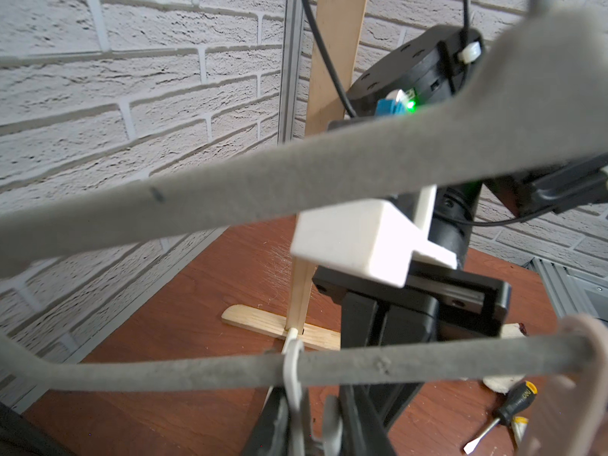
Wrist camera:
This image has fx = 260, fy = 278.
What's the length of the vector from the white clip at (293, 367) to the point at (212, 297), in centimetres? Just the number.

40

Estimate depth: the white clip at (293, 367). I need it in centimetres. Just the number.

8

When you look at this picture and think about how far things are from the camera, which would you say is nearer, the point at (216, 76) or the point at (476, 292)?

point at (476, 292)

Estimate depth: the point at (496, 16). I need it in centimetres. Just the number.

48

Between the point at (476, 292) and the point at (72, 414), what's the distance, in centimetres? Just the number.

43

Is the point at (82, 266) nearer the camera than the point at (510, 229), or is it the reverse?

point at (82, 266)

